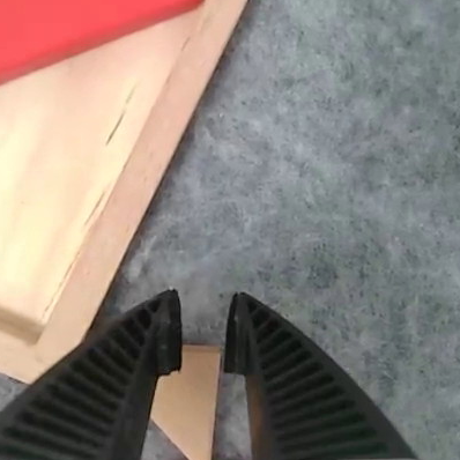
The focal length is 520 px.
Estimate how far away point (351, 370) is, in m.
0.15
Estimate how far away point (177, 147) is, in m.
0.14
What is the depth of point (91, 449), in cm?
8.1
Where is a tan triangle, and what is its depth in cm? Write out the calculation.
Location: (183, 412)
Endpoints: (180, 449), (189, 346)
Apparent size = √((189 - 180)² + (449 - 346)²) = 103 px
True size ≈ 2.8 cm
Depth = focal length × true size / apparent size = 520 × 2.8 / 103 = 14.1 cm
